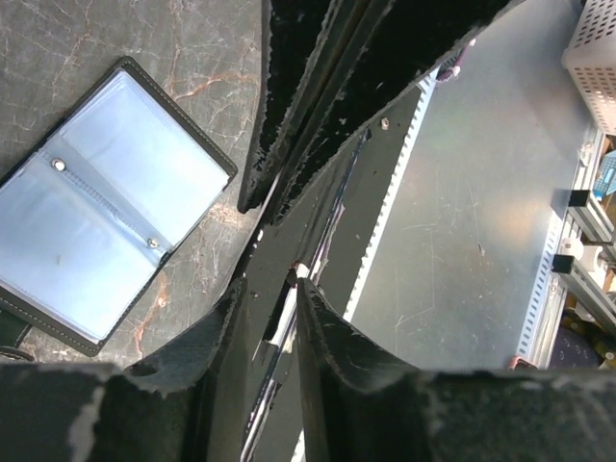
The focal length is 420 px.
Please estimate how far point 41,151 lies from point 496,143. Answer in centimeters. Close to 50.3 cm.
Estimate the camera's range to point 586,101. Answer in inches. I'd estimate 27.4 in.
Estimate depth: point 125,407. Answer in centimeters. 3.9 cm from the camera.
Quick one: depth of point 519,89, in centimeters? The depth is 56.9 cm.
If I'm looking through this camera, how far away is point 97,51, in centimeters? Roughly 23.9 cm from the viewpoint.
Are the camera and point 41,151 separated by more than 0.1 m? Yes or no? yes
